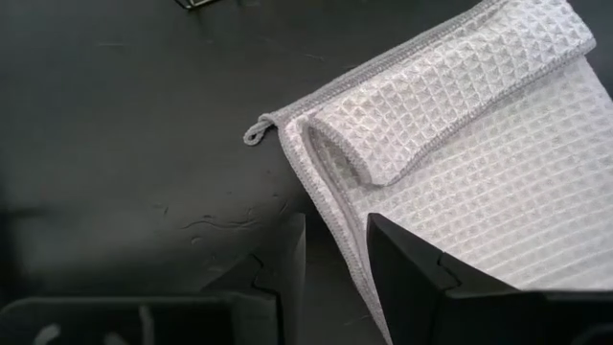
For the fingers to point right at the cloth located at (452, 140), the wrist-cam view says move up.
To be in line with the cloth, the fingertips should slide 72 mm to the right.
